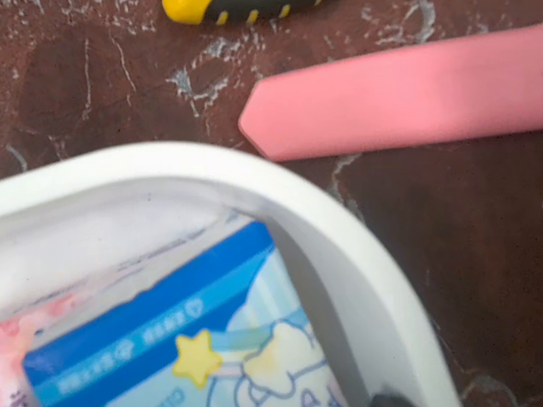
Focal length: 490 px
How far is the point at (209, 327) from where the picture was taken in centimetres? 9.4 centimeters, roughly.
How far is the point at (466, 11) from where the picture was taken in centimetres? 17.0 centimeters, roughly.
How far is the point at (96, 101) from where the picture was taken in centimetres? 14.1 centimeters, roughly.
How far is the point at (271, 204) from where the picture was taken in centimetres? 9.4 centimeters, roughly.
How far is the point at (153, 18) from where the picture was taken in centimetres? 14.4 centimeters, roughly.
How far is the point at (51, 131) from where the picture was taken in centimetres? 13.8 centimeters, roughly.
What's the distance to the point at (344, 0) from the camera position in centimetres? The point at (344, 0) sits about 15.9 centimeters away.
